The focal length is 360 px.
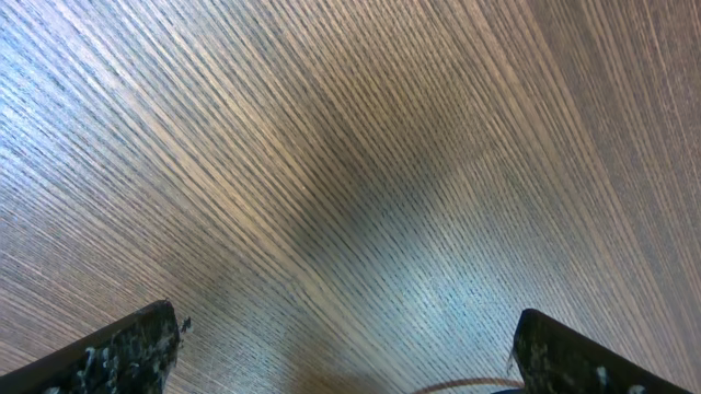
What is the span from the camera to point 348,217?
0.456ft

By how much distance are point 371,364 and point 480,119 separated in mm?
125

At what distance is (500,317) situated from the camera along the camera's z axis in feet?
0.575

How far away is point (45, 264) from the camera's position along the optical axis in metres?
0.127

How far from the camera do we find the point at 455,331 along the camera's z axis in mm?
174

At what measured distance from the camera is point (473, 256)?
15.7 cm

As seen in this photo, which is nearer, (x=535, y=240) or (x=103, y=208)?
(x=103, y=208)

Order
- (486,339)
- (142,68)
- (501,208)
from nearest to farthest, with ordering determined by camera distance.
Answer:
(142,68) → (501,208) → (486,339)

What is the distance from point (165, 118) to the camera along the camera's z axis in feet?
0.375

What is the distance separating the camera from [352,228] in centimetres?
14.1

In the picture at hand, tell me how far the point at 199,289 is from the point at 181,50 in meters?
0.089

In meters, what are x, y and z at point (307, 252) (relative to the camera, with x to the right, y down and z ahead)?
(-0.018, 0.022, 0.142)

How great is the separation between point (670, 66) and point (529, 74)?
5.8 cm

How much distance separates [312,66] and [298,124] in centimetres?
1.9

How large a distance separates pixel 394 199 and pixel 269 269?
57 millimetres

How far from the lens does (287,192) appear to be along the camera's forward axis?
0.131 meters

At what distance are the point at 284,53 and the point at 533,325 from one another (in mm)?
105

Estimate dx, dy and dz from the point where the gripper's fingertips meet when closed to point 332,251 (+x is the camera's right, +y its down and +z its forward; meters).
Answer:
(-0.007, -0.012, 0.049)

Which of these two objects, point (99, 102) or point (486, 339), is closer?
point (99, 102)

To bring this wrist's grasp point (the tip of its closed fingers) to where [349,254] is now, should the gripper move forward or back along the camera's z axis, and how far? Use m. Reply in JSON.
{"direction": "forward", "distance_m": 0.051}

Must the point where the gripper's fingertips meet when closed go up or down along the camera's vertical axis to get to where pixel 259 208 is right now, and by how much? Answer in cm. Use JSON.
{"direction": "up", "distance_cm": 3.0}

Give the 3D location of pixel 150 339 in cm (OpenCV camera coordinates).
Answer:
(-4.7, 3.3, 8.3)

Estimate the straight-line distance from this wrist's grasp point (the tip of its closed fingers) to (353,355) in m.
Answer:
0.085

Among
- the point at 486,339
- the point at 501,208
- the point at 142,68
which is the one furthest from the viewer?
the point at 486,339

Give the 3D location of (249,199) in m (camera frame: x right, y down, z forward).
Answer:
(-0.038, 0.001, 0.130)

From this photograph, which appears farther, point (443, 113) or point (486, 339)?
point (486, 339)

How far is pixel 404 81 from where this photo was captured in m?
0.121
